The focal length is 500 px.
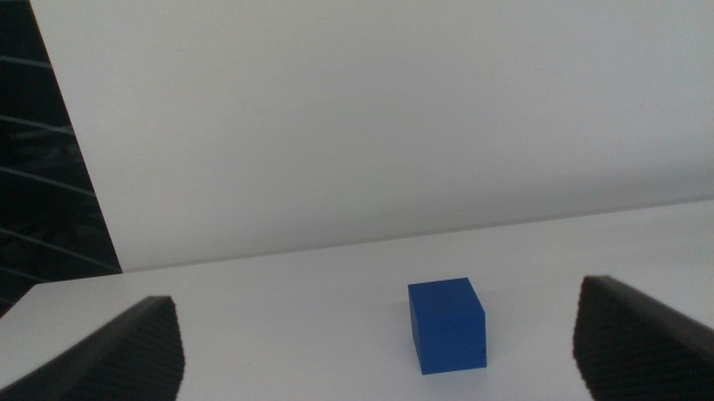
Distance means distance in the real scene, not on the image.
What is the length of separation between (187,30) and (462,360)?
0.429 metres

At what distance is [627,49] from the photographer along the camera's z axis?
574 millimetres

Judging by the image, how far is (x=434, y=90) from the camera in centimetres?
57.9

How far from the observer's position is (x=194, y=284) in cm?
56.0

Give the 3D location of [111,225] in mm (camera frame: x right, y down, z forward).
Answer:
(-306, 27, 618)

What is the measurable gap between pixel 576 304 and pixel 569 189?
0.228 meters

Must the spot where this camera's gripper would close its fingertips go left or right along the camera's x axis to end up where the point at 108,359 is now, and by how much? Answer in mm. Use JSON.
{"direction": "left", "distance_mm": 49}

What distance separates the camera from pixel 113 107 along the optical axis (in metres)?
0.565

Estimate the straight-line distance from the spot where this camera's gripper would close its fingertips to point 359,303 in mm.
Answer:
376

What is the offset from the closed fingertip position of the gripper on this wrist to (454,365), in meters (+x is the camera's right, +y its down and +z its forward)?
(0.066, 0.095, 0.266)

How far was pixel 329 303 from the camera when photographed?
1.621ft

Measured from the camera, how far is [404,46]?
1.830 feet

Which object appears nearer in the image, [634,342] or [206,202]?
[634,342]

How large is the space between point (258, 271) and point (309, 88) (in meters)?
0.215

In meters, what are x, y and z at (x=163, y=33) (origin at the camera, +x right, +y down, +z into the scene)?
(-0.211, -0.180, 0.538)

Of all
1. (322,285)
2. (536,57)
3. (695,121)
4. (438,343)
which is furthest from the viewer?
(695,121)

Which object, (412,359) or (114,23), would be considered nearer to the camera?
(412,359)

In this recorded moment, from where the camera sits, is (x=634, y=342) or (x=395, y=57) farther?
(x=395, y=57)

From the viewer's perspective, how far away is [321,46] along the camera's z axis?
552mm

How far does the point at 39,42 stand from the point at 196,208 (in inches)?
9.44

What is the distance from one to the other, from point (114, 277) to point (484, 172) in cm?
46.1

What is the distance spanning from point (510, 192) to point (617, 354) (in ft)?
1.807

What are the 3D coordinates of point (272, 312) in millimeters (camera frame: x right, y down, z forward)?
(-88, 107, 493)

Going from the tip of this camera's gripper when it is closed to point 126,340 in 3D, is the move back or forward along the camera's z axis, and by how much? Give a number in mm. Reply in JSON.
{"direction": "back", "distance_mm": 23}

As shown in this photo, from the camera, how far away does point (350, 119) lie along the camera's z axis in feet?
1.924

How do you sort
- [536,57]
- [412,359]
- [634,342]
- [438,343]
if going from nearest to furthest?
[634,342] < [438,343] < [412,359] < [536,57]

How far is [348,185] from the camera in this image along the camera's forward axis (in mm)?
618
